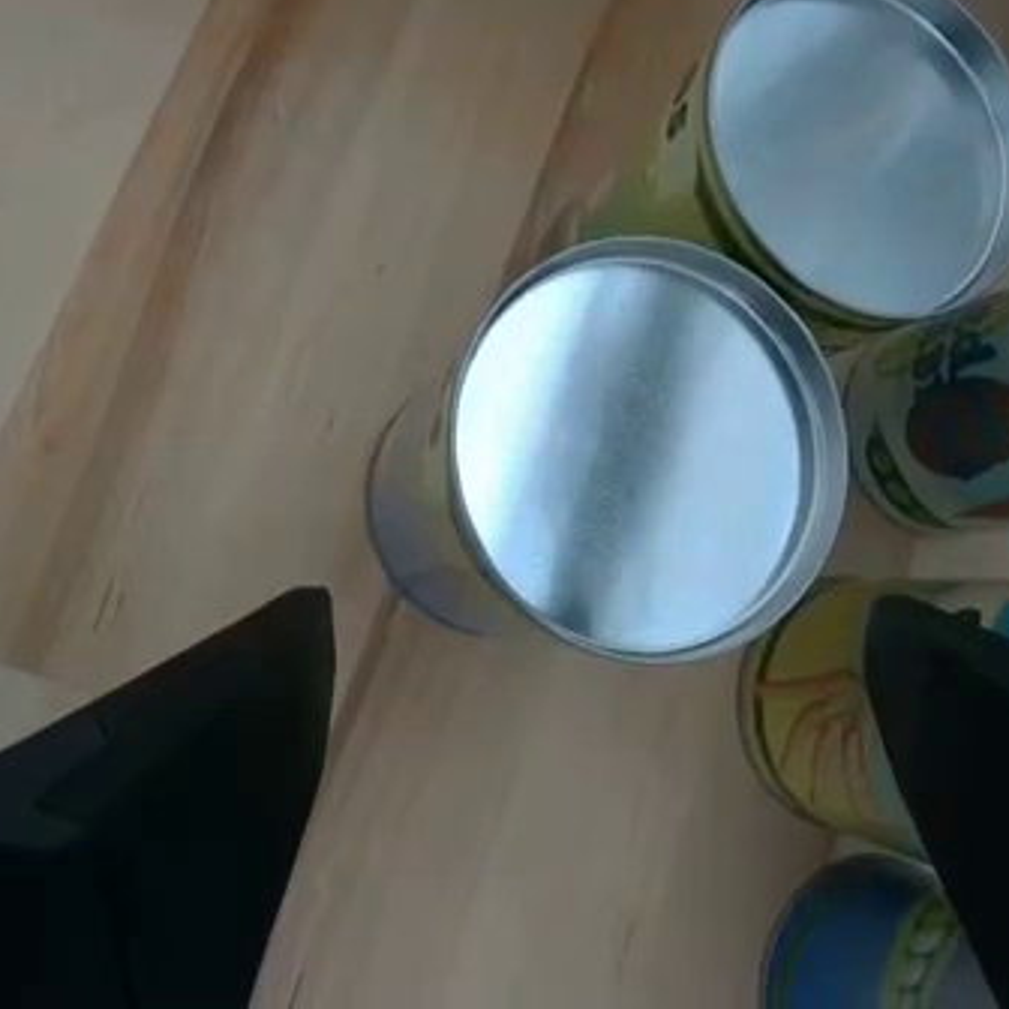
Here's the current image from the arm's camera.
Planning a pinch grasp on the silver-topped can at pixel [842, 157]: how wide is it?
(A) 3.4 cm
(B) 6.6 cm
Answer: B
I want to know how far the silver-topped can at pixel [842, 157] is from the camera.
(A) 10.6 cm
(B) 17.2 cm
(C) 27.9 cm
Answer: B
